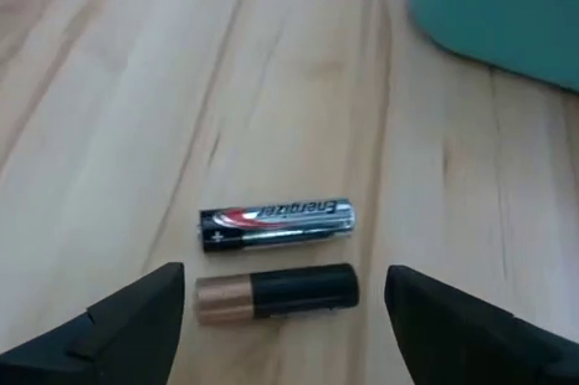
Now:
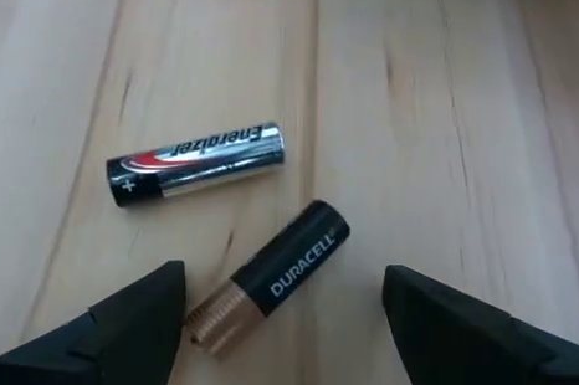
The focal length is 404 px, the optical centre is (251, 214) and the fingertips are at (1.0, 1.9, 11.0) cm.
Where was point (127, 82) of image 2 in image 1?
[216, 139]
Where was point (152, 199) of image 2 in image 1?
[233, 250]
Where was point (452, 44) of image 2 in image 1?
[502, 147]
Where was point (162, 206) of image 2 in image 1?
[240, 257]
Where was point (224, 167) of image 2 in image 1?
[300, 231]
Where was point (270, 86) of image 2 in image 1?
[340, 161]
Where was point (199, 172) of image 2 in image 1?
[278, 233]
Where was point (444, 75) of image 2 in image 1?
[493, 173]
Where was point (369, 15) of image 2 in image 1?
[432, 111]
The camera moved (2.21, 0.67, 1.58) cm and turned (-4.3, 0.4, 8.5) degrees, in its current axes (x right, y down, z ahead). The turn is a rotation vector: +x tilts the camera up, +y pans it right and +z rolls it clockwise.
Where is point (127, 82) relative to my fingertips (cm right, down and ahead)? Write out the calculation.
In image 1: (216, 139)
Lens distortion: small
With the camera's turn undone = (216, 139) rotated by (4.3, -0.4, -8.5) degrees = (199, 114)
Parallax in x = 199 - 127 = 72 px
Pixels from centre = 199 - 251 = -52 px
Depth = (focal length · move right - pixels from centre · move ahead) / parallax = (404 · 2.21 - (-52) · 1.58) / 72 = (892.84 - (-82.16)) / 72 = 975 / 72 = 13.5 cm
Right of the camera = (x - centre x) · depth / focal length = (127 - 251) · 13.5 / 404 = -4.1 cm
Down from the camera = (y - centre y) · depth / focal length = (82 - 214) · 13.5 / 404 = -4.4 cm
Offset = (right, down, depth) - fingertips = (-4.1, -4.4, 13.5) - (1.0, 1.9, 11.0) = (-5.1, -6.3, 2.5) cm
Would the fingertips close on that exact spot? no
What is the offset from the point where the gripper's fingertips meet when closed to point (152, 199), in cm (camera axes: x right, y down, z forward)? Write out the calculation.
In image 1: (233, 250)
Lens distortion: small
With the camera's turn undone = (233, 250) rotated by (4.3, -0.4, -8.5) degrees = (234, 222)
Parallax in x = 234 - 152 = 82 px
Pixels from centre = 234 - 251 = -17 px
Depth = (focal length · move right - pixels from centre · move ahead) / parallax = (404 · 2.21 - (-17) · 1.58) / 82 = (892.84 - (-26.86)) / 82 = 919.7 / 82 = 11.2 cm
Right of the camera = (x - centre x) · depth / focal length = (152 - 251) · 11.2 / 404 = -2.7 cm
Down from the camera = (y - centre y) · depth / focal length = (199 - 214) · 11.2 / 404 = -0.4 cm
Offset = (right, down, depth) - fingertips = (-2.7, -0.4, 11.2) - (1.0, 1.9, 11.0) = (-3.7, -2.3, 0.2) cm
Would the fingertips close on that exact spot? no
